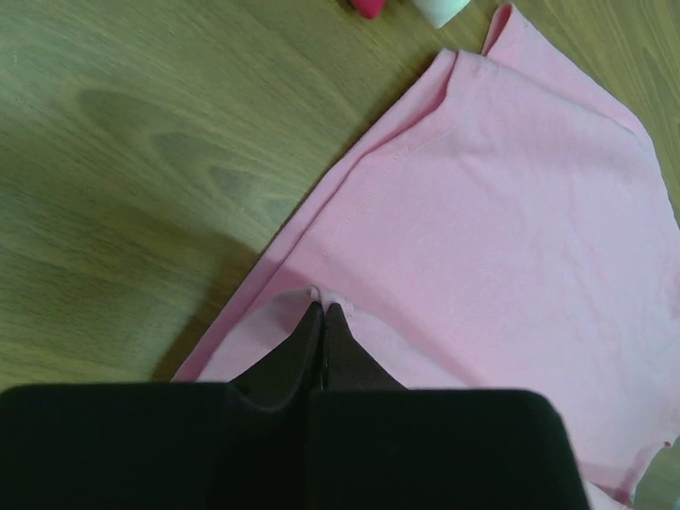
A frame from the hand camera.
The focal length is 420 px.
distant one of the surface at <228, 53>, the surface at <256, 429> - The surface at <228, 53>.
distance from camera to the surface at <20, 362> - 151mm.
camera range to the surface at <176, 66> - 152mm.
